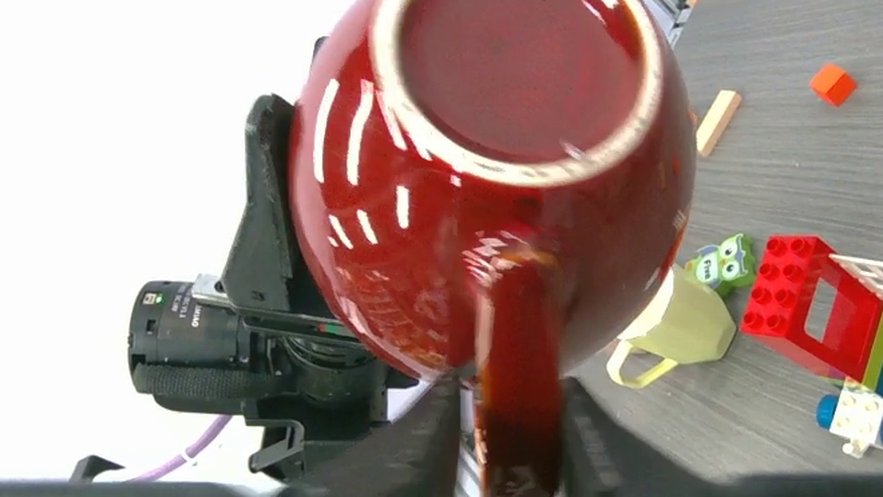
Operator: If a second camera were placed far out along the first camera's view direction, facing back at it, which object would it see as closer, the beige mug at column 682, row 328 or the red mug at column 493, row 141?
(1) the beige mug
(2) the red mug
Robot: 1
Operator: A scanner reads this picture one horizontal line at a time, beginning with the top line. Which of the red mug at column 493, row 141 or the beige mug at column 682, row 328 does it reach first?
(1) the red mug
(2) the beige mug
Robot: 1
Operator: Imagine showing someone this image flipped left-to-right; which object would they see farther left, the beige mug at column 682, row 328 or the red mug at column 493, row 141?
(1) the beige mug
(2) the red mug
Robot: 1
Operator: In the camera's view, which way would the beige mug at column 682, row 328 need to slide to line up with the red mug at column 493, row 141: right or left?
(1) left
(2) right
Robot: 1
